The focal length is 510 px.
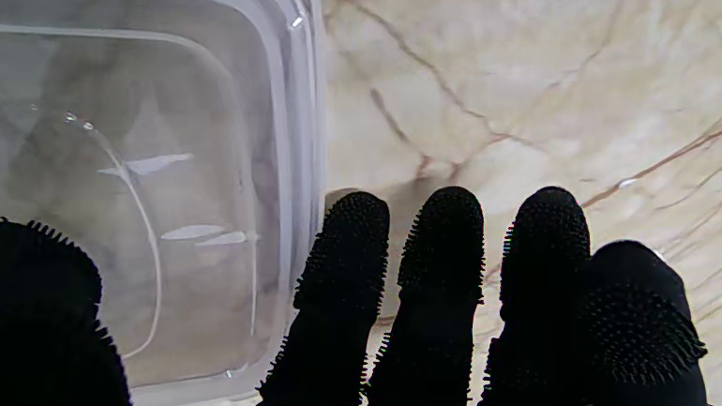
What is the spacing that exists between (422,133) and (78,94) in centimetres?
7.8

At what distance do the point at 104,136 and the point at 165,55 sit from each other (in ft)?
0.077

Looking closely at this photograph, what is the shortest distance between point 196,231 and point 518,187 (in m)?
0.094

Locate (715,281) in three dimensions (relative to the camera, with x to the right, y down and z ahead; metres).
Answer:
(0.163, 0.036, 0.225)

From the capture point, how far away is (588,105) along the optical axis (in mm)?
141

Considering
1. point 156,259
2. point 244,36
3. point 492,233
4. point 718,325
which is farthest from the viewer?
point 718,325

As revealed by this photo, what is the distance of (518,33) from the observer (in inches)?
4.78

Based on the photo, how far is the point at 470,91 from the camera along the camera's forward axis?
0.129m

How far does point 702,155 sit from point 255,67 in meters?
0.148

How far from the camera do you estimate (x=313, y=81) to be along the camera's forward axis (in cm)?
11.7

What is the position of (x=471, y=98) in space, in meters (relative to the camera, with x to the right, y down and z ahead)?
(0.028, -0.026, 0.130)

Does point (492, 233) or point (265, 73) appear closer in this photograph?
point (265, 73)

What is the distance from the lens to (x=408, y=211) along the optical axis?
0.151 metres

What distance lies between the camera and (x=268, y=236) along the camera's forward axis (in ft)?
0.472

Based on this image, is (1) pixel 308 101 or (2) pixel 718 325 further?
(2) pixel 718 325

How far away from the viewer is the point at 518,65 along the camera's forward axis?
12.7 cm

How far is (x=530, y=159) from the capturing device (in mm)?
149

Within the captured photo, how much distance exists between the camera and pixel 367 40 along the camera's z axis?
114 millimetres

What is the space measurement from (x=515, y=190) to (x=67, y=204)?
0.121m

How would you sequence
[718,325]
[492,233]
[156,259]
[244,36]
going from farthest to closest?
[718,325], [492,233], [156,259], [244,36]

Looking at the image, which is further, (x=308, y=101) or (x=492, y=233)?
(x=492, y=233)

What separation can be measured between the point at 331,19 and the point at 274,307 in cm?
9.2

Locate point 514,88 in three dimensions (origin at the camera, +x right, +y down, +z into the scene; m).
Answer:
(0.040, -0.029, 0.132)
